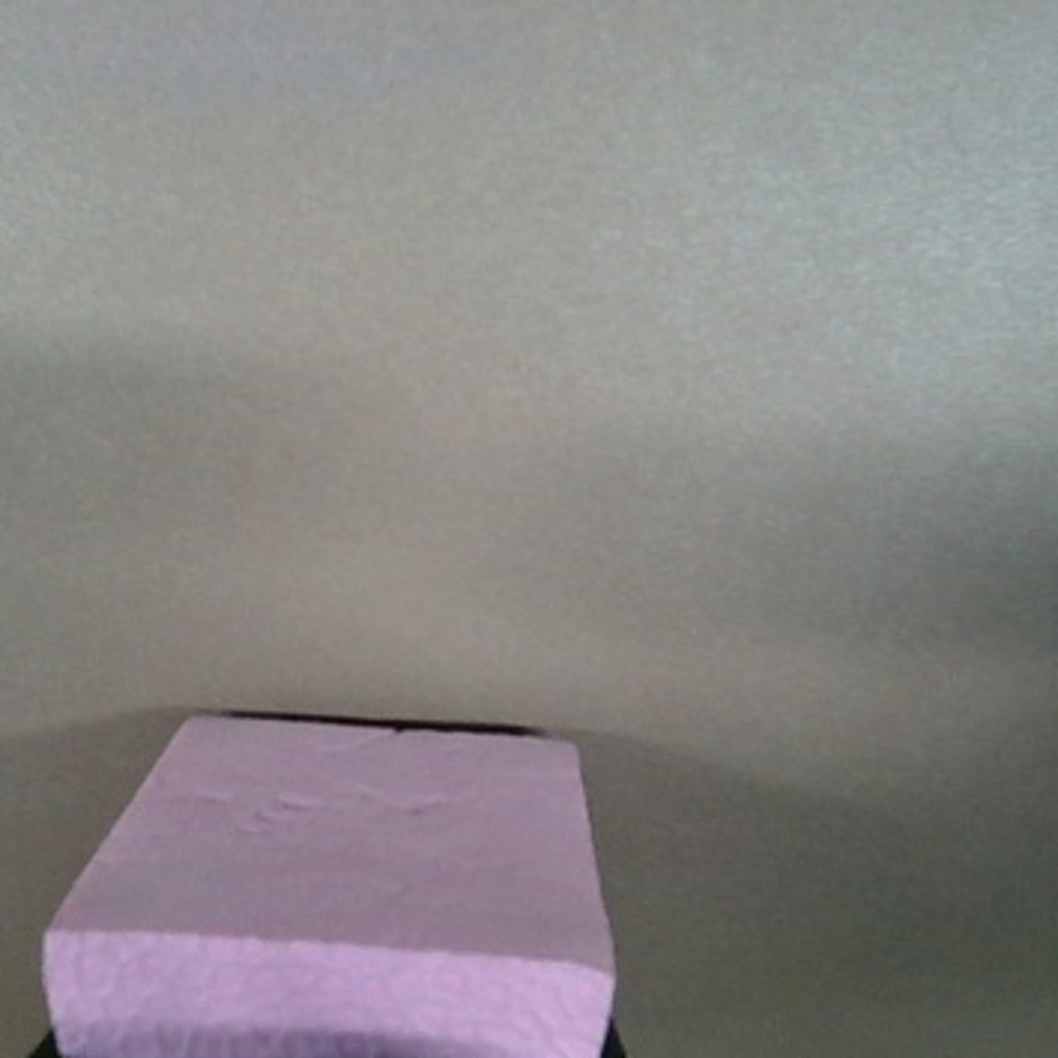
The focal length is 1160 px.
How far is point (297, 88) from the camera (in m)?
0.162
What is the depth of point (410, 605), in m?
0.179
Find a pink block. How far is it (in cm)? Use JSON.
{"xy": [333, 957], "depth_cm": 11.5}
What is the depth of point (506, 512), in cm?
17.6
